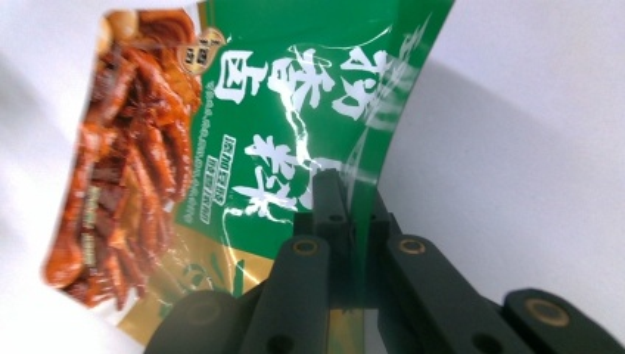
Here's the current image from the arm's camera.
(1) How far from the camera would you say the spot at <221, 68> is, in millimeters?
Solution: Its depth is about 131 mm.
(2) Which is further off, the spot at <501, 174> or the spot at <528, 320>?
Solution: The spot at <501, 174>.
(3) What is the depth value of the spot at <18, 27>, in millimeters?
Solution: It's roughly 213 mm from the lens.
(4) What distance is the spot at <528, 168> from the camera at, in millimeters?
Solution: About 113 mm from the camera.
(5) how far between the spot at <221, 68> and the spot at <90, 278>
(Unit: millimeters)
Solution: Straight line: 126 mm.
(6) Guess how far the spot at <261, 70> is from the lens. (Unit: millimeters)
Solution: It's 124 mm away.
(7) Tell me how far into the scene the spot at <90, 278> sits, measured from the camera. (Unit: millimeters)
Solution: That's 162 mm.
